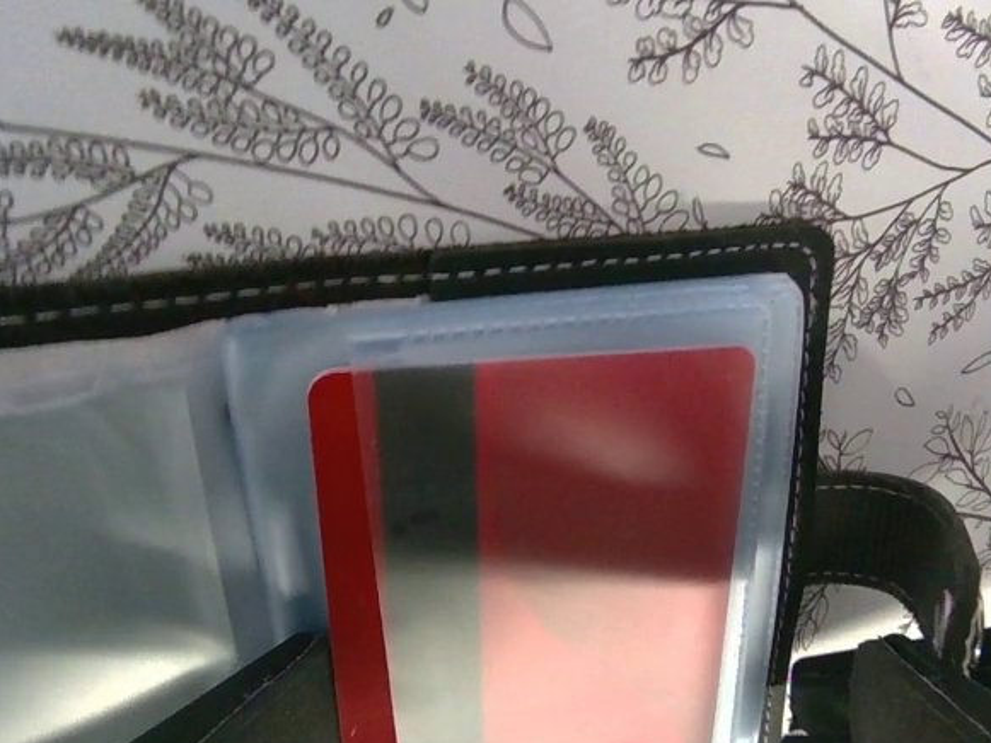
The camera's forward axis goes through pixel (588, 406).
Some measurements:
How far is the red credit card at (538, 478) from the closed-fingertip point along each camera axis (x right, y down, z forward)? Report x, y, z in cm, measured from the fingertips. (-0.8, -2.6, -0.4)
